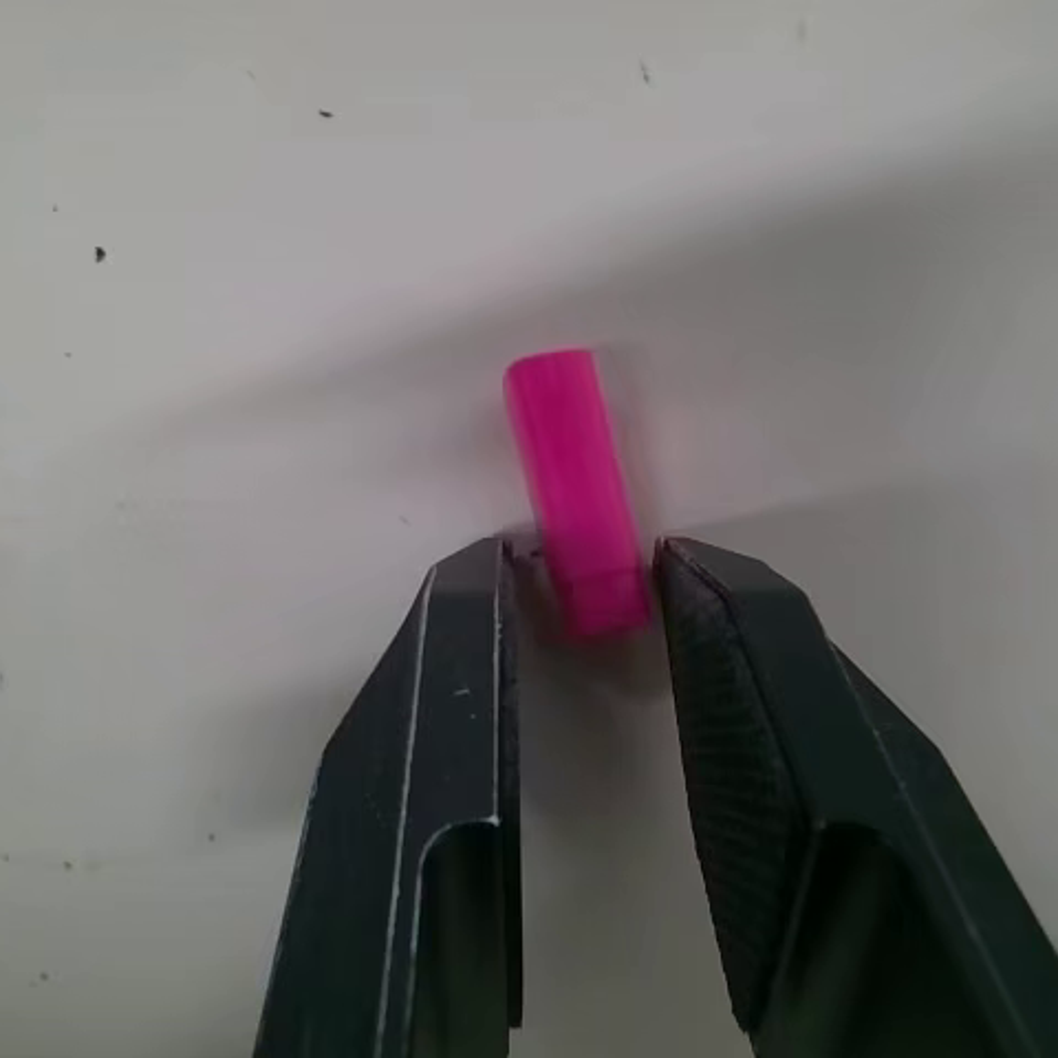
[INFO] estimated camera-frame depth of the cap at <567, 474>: 92 millimetres.
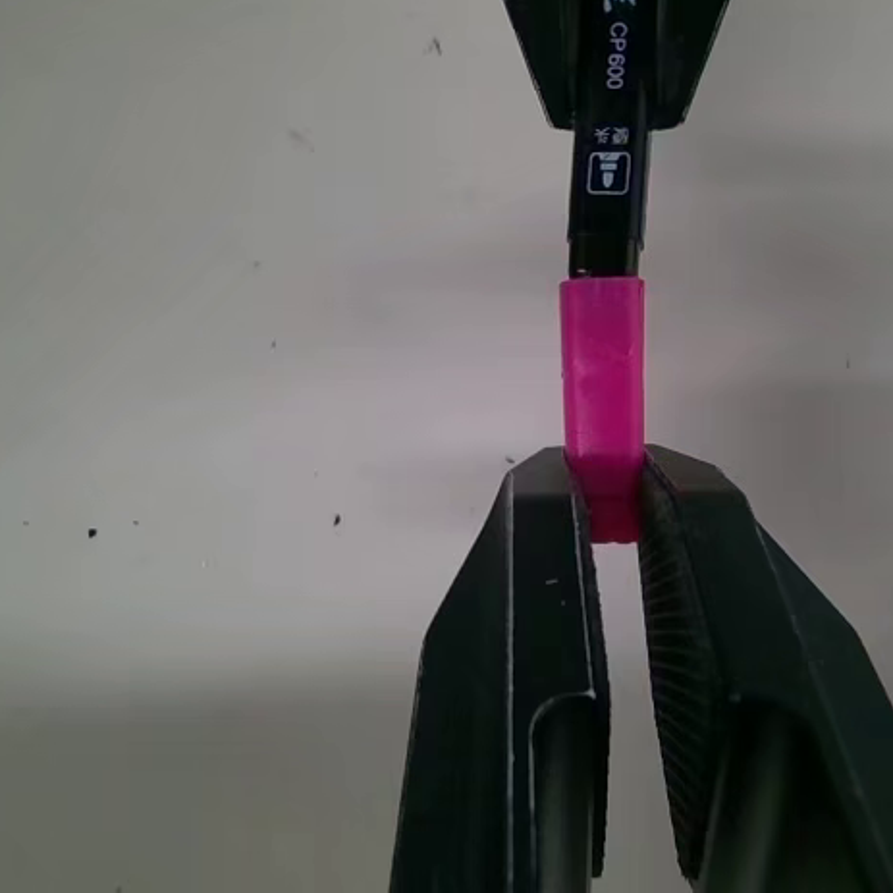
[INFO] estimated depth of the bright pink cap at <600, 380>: 94 millimetres.
